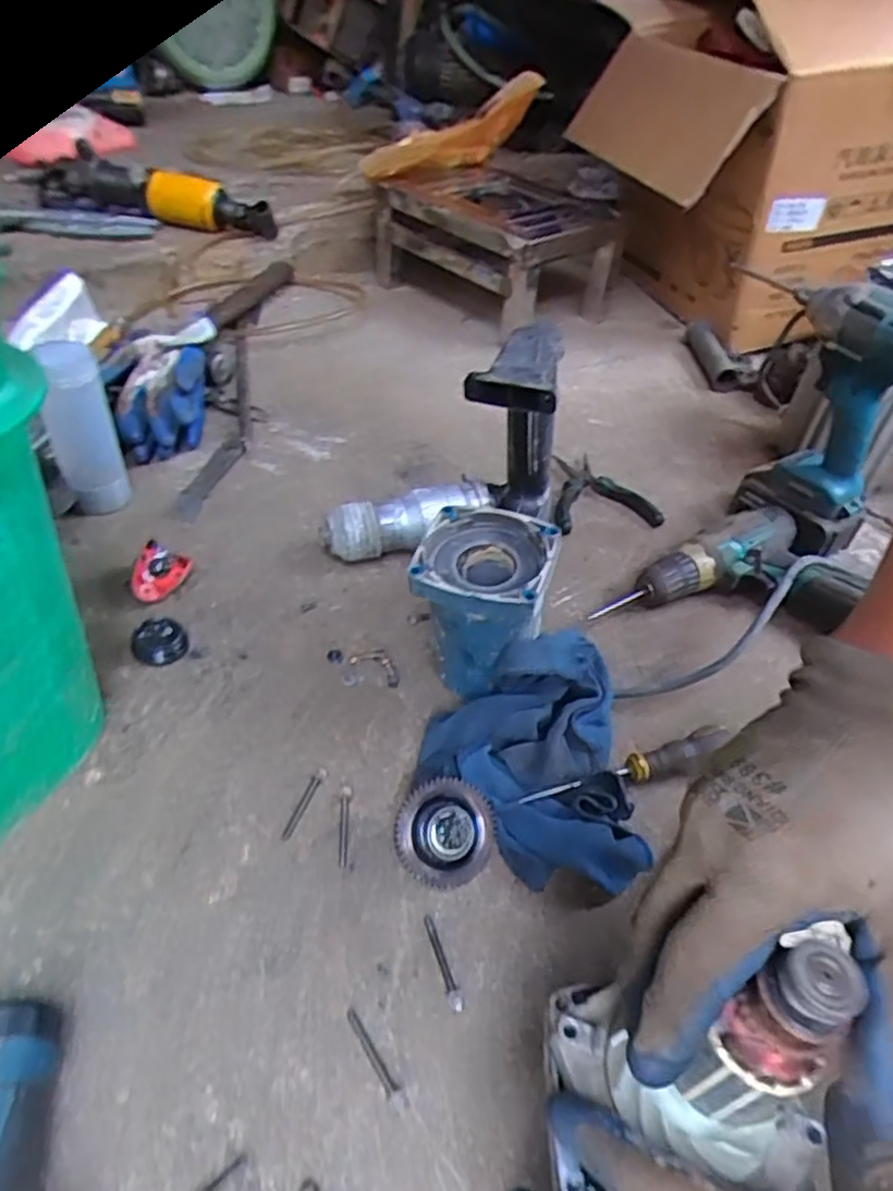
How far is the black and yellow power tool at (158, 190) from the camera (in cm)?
116.3
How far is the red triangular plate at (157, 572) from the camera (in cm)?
61.9
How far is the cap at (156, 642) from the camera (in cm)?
57.4
